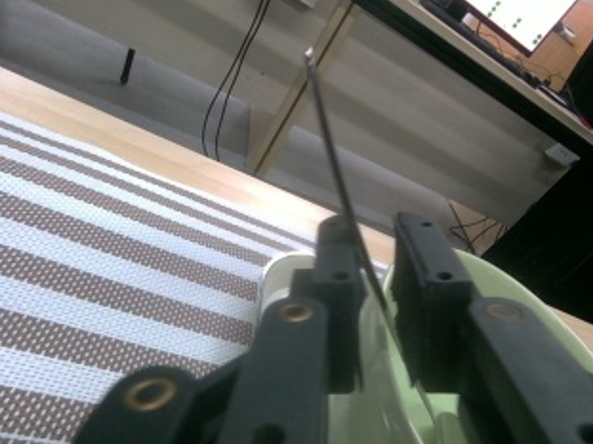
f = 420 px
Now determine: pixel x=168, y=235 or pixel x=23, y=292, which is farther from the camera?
Pixel x=168, y=235 is the farther one.

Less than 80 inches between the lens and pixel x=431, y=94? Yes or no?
yes

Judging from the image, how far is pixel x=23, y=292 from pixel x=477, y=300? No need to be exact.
Close to 6 inches.

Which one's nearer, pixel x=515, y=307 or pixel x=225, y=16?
It looks like pixel x=515, y=307 is nearer.

